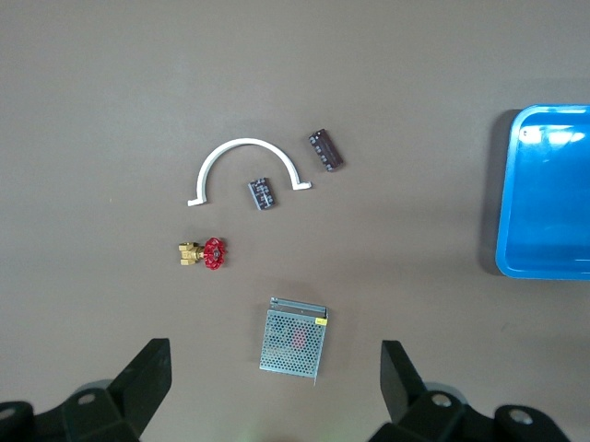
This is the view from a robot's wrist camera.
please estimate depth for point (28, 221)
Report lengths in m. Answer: 0.617 meters.
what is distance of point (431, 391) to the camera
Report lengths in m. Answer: 0.111 meters.
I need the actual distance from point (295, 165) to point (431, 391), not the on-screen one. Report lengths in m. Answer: 0.491 meters.
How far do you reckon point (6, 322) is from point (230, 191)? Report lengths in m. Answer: 0.488 meters.
